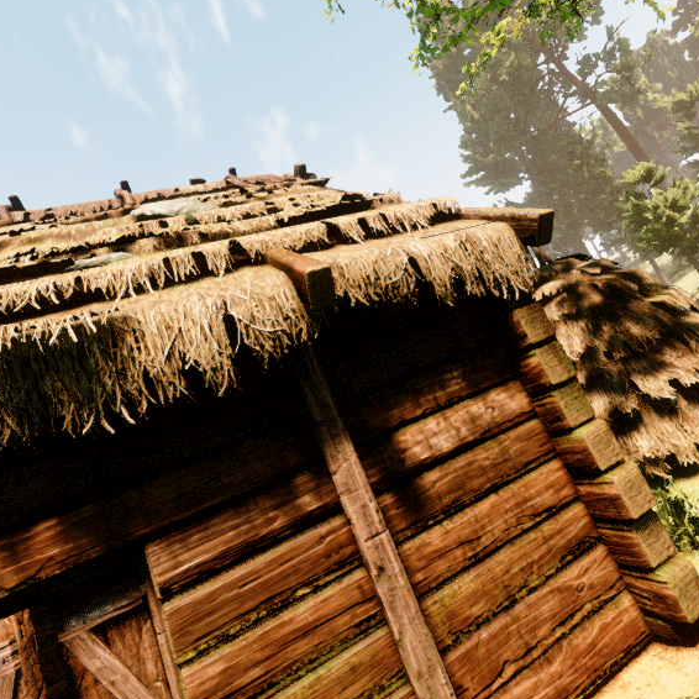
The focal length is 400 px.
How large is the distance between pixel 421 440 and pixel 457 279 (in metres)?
1.56

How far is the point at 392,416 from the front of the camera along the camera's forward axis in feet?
10.2

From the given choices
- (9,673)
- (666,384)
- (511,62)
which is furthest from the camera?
(511,62)

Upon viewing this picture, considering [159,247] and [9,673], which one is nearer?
[9,673]

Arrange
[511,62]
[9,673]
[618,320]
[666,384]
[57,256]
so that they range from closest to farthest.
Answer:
[9,673] < [57,256] < [666,384] < [618,320] < [511,62]

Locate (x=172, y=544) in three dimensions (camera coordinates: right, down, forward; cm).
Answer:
(-110, 121, 250)

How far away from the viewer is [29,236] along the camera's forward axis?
483cm

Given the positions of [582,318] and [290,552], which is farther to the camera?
[582,318]

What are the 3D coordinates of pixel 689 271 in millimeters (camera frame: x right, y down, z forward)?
(43536, -10041, 49386)

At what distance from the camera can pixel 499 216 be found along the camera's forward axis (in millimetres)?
3615

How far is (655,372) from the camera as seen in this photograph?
4523mm

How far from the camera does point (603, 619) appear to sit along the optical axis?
297 centimetres

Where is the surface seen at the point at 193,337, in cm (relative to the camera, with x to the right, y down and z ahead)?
(-98, -7, 251)

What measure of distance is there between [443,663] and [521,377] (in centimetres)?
222

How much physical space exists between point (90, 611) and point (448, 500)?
240 cm

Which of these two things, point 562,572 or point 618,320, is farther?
point 618,320

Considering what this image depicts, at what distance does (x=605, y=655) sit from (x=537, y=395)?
194 centimetres

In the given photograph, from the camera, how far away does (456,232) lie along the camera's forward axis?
344cm

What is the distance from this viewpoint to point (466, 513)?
3.00 m

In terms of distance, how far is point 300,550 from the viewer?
265 centimetres

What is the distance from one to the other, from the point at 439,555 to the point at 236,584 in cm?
140

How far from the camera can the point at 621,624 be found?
2.99 metres

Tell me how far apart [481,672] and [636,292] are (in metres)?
4.70
